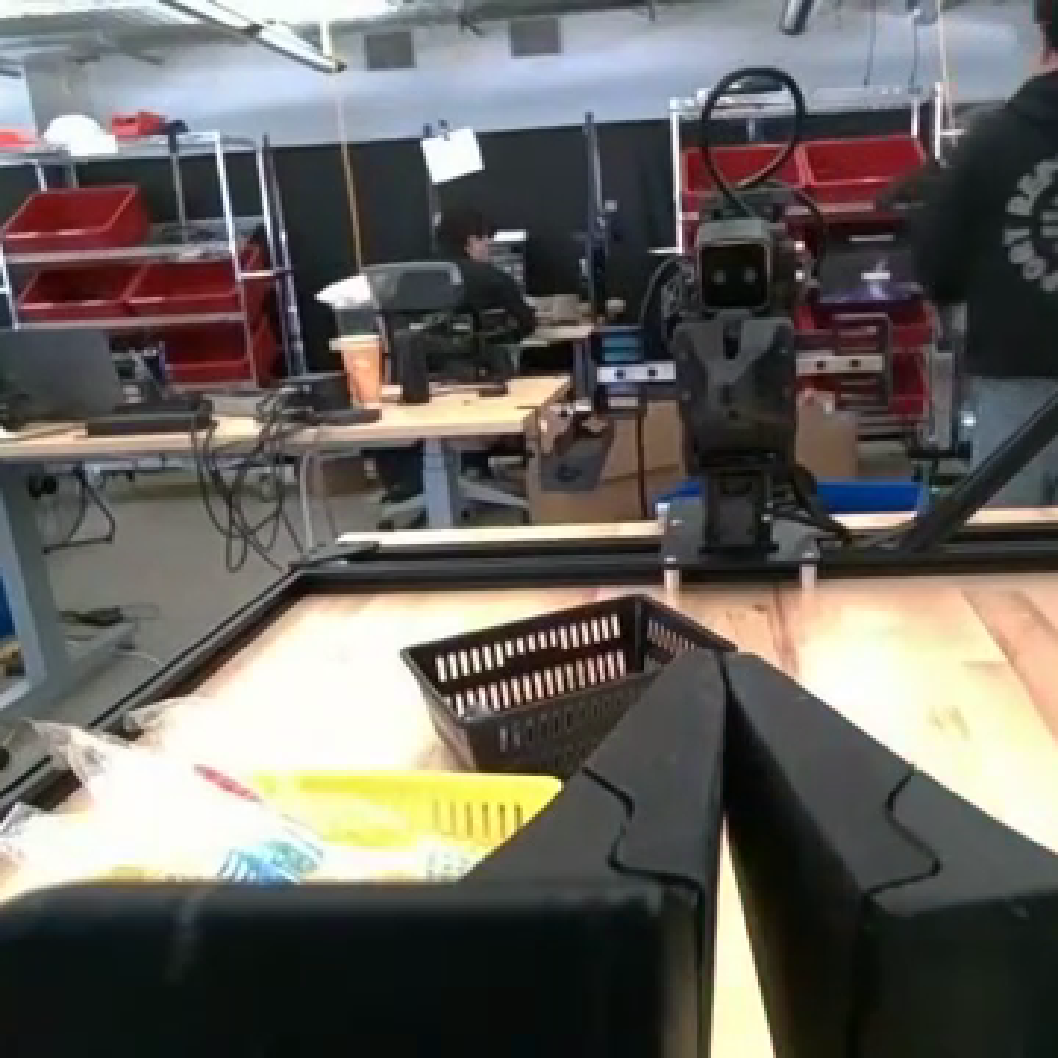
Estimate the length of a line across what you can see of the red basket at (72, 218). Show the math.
Actual size: about 58.6 cm
Edges: (5, 223), (146, 215)
Size in the image = sqrt((146 - 5)^2 + (223 - 215)^2) = 141 px
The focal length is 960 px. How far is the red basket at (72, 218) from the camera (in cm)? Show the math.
Depth = focal length * actual size / size in the image = 960 * 58.6 / 141 = 399.0 cm
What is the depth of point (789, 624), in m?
0.666
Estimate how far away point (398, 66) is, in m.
4.003
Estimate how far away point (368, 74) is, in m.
4.018
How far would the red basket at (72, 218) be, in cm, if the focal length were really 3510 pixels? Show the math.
Depth = focal length * actual size / size in the image = 3510 * 58.6 / 141 = 1458.8 cm
